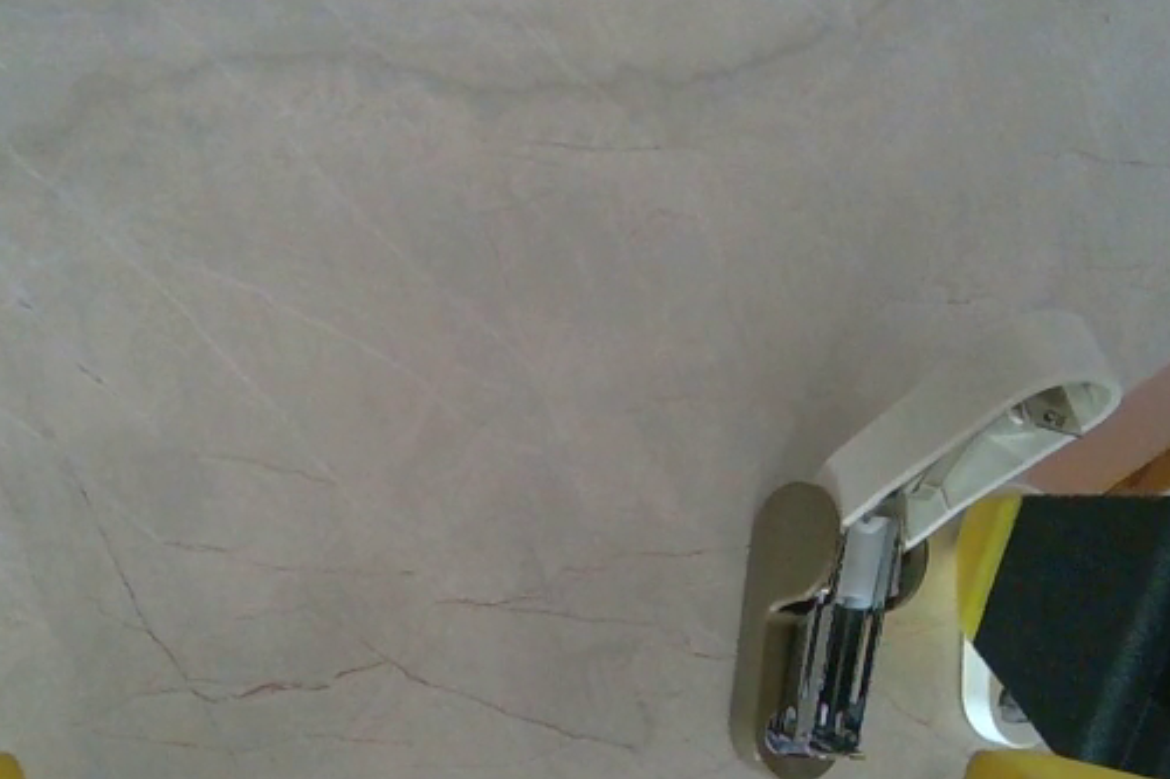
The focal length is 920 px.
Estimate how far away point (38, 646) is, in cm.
15.6
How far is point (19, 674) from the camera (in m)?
0.15
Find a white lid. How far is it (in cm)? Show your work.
Location: (1030, 387)
Edge pixels: (840, 512), (1096, 343)
Size in pixels = √((1096 − 840)² + (512 − 343)²) = 307 px
Physical size ≈ 5.4 cm
Distance = focal length × physical size / size in pixels = 920 × 5.4 / 307 = 16.2 cm
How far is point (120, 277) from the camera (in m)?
0.16
